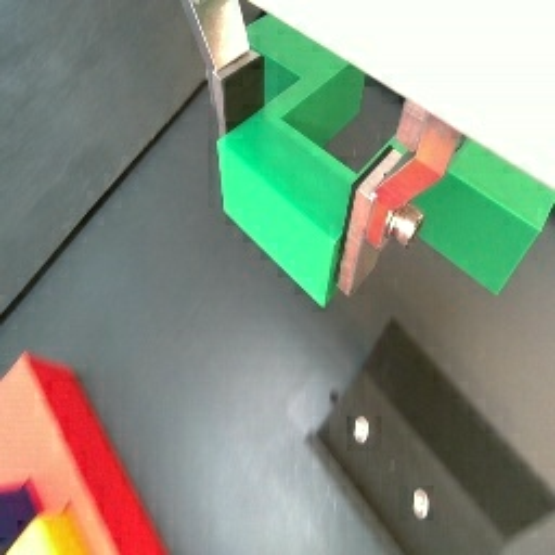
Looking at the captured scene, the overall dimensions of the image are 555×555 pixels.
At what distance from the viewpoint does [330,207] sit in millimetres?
132

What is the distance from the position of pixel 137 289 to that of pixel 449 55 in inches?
11.94

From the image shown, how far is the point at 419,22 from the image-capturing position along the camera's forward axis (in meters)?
0.063

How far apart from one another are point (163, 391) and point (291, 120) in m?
0.204

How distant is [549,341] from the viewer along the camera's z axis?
24.5 centimetres

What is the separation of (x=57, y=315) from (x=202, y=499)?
7.74 inches

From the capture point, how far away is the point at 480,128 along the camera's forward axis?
2.56 inches

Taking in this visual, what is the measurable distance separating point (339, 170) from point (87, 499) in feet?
0.722

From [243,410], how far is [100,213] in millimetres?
217

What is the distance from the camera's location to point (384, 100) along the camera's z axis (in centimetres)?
22.0

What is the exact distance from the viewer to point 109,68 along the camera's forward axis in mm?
326

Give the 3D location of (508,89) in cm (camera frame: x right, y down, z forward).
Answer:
(4.1, -2.5, 5.9)

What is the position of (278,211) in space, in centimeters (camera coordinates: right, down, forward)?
(0.3, -2.1, 14.1)

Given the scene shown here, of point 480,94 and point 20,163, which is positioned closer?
point 480,94

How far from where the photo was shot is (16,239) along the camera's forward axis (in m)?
0.323

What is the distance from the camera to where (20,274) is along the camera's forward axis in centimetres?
33.0

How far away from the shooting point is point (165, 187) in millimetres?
344

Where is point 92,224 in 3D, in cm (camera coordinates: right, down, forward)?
(-18.5, -4.3, 34.9)

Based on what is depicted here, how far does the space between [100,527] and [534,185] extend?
0.901 feet

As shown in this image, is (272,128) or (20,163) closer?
(272,128)

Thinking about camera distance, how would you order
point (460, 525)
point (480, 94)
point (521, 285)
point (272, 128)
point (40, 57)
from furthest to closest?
1. point (40, 57)
2. point (521, 285)
3. point (460, 525)
4. point (272, 128)
5. point (480, 94)

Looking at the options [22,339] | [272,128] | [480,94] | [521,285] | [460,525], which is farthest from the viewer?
[22,339]

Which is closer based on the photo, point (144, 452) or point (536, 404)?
point (536, 404)
